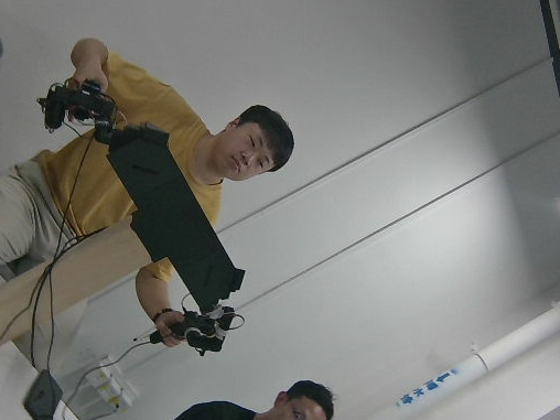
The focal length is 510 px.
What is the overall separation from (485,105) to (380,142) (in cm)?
61.9

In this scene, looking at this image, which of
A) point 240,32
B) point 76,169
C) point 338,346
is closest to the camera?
point 76,169

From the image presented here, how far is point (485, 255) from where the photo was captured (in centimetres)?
294.8

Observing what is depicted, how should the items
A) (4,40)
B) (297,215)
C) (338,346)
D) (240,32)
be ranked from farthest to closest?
1. (338,346)
2. (297,215)
3. (240,32)
4. (4,40)

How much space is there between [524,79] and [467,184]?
0.620 metres

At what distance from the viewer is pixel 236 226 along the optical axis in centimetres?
251.5

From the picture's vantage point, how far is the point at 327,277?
107.33 inches

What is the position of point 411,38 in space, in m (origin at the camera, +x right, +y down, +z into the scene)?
(0.640, -0.835, 2.503)

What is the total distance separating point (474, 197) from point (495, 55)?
0.754 metres

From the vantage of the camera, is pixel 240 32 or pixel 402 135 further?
pixel 402 135

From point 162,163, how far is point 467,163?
6.917 ft

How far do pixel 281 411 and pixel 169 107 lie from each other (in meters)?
1.123

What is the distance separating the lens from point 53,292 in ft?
3.622

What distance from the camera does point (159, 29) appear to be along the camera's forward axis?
2.181 metres

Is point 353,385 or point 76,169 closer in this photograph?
point 76,169

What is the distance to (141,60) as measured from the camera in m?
2.195

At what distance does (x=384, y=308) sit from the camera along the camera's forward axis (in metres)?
2.859

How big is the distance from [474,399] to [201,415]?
1639 mm

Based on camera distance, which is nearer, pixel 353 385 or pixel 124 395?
pixel 124 395

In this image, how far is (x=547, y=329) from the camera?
2.748 metres

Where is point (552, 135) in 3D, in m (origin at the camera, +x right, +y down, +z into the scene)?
(1.528, -0.420, 2.858)

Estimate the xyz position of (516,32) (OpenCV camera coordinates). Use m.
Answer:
(1.220, -0.916, 2.647)

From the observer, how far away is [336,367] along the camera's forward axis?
287.1cm
